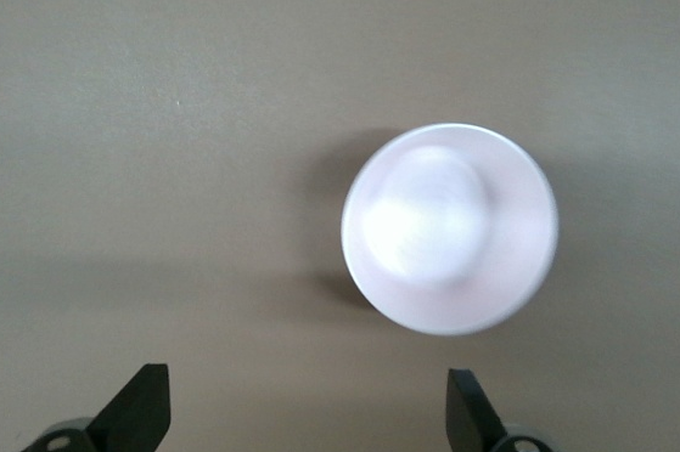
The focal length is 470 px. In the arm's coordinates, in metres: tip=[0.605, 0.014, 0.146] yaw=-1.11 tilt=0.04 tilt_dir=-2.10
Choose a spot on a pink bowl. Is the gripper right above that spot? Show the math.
Pink bowl: at (451, 230)
Where the gripper would land: (317, 284)
Gap right in the image ~ 0.087 m
Gap up in the image ~ 0.036 m
Image right, in the arm's axes = (cos(yaw), sin(yaw)) = (cos(-1.11), sin(-1.11)) = (0.445, -0.896)
Image up, in the arm's axes = (-sin(yaw), cos(yaw)) = (0.896, 0.445)
Move = gap right * image right + gap up * image up = 0.087 * (0.445, -0.896) + 0.036 * (0.896, 0.445) = (0.071, -0.062) m
Target = tip + move = (0.605, 0.014) + (0.071, -0.062) = (0.676, -0.048) m
Length of the move = sqrt(0.071**2 + (-0.062)**2) = 0.094 m
Lined up (within 0.02 m)? 0.094 >= 0.02, so no
